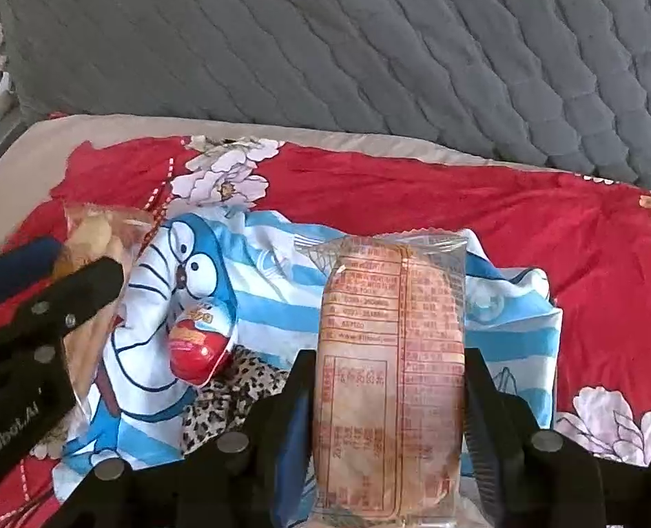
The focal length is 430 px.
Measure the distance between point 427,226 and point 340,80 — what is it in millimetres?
209

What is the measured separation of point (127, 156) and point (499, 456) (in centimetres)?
47.7

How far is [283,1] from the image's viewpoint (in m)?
0.39

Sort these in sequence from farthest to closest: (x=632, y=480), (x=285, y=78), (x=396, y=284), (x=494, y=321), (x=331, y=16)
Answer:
(x=285, y=78) > (x=331, y=16) > (x=494, y=321) > (x=396, y=284) > (x=632, y=480)

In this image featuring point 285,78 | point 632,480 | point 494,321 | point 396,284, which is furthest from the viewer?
point 285,78

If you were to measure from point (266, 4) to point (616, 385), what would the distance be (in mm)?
489

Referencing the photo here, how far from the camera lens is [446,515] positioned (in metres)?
0.09

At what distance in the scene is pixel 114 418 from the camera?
26.8 cm

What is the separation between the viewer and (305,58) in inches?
17.07

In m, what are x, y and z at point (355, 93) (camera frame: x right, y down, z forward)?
(0.029, -0.191, 0.450)

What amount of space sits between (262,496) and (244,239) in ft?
0.85

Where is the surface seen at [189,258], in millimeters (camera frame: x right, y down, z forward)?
(-106, -4, 318)

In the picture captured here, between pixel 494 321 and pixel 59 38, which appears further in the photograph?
pixel 59 38

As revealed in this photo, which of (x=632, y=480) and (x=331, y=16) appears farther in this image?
(x=331, y=16)

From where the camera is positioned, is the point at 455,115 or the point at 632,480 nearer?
the point at 632,480

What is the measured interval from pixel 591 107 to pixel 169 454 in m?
0.52

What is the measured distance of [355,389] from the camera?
0.323 feet

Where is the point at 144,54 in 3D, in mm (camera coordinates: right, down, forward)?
(-244, -264, 465)

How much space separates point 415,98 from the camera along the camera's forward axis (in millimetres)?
434

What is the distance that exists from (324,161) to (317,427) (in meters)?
0.34

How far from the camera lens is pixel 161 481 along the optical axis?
72mm

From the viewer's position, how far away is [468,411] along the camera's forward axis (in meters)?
0.09

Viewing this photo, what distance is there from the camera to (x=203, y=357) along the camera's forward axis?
10.82 inches
